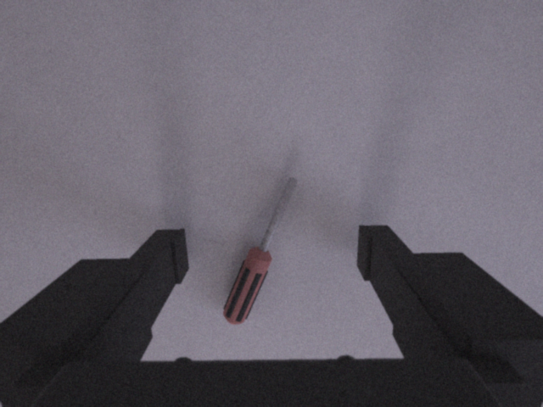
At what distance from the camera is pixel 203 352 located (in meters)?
0.184

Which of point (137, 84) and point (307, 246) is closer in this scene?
point (137, 84)

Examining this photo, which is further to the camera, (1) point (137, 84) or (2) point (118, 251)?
(2) point (118, 251)

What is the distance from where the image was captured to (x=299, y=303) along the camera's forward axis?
0.574 ft

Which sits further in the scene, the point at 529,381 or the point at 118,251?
the point at 118,251

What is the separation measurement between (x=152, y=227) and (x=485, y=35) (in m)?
0.175

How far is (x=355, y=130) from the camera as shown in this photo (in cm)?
14.9

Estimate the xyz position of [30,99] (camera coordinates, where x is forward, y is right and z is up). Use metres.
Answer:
(0.145, -0.108, 0.047)

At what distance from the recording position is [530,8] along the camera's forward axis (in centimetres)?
13.5

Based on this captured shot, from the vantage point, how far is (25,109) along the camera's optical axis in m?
0.146

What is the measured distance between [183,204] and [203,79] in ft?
0.195

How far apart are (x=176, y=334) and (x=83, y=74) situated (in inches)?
5.47

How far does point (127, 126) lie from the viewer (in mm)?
148

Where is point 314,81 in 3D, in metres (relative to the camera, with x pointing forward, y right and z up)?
(0.143, 0.019, 0.054)

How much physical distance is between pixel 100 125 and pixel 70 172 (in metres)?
0.028

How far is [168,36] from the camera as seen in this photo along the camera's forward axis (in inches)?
5.42

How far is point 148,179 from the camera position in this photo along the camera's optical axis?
0.509 ft

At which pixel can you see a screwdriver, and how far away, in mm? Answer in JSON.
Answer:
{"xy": [255, 266], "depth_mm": 155}
